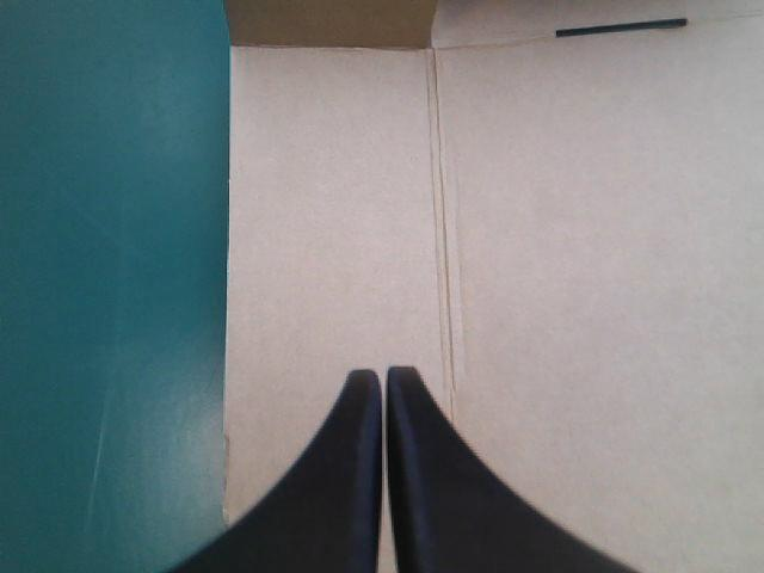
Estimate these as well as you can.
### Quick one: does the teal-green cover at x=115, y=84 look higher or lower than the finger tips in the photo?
The teal-green cover at x=115, y=84 is higher in the photo.

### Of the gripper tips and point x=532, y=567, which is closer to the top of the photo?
The gripper tips are closer to the top edge than point x=532, y=567.

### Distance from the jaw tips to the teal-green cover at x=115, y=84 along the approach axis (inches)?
8.6 in or so.

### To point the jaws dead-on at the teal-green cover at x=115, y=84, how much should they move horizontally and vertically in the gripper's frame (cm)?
Move 13.4 cm left and 4.7 cm up.

